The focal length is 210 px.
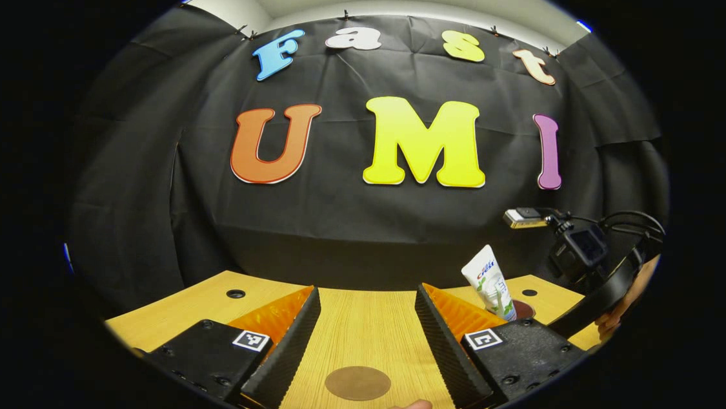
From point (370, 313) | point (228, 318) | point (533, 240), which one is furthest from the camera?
point (533, 240)

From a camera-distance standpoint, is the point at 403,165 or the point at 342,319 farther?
the point at 403,165

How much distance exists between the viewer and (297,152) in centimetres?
53.4

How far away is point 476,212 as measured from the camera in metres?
0.522

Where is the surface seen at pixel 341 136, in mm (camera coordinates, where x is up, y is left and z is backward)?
(213, 62, -543)

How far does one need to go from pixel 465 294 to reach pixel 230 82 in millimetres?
1139

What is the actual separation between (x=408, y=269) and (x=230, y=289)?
0.488 m

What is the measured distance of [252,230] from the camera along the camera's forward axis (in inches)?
20.12

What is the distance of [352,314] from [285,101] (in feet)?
2.298

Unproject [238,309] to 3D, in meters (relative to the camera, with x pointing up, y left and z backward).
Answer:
(-0.257, 0.271, -0.330)

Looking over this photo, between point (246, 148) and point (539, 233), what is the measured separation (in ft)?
3.274

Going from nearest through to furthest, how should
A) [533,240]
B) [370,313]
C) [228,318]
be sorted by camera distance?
1. [228,318]
2. [370,313]
3. [533,240]

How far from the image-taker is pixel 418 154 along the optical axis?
0.531 m

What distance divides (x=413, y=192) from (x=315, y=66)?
1.980 ft

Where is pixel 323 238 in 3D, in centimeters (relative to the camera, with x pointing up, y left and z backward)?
(-9.8, 10.2, -51.9)

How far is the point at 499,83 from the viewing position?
0.533 m

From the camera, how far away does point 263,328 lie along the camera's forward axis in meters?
0.076

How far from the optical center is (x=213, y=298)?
34.1 cm

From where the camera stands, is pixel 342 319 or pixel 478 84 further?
pixel 478 84

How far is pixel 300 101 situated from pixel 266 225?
17.16 inches

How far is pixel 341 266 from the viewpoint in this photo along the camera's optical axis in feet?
1.730

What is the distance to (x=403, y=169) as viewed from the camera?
532 mm

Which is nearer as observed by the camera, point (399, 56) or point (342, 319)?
point (342, 319)
